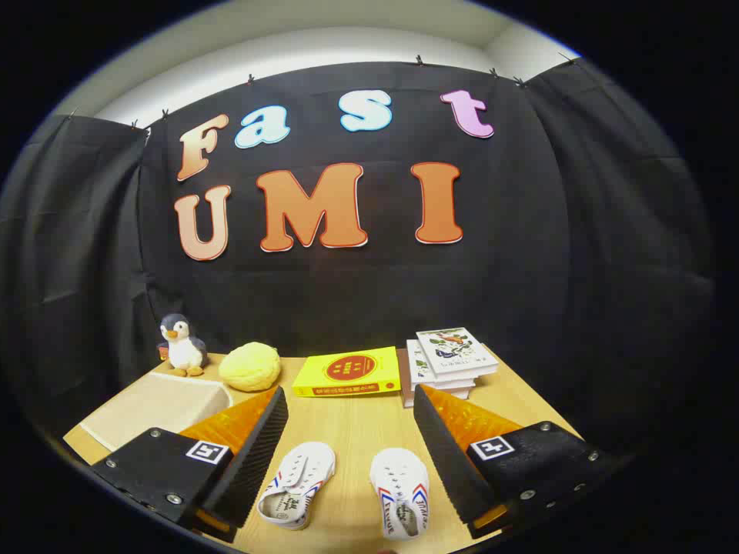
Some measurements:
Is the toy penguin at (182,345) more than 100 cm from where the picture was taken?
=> no
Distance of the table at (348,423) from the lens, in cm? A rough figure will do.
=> 46
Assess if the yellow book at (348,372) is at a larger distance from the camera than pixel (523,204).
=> no
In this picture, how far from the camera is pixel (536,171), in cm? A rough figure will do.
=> 75
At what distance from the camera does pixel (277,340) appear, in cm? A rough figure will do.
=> 86
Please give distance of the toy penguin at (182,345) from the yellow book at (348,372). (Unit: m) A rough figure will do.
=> 0.51
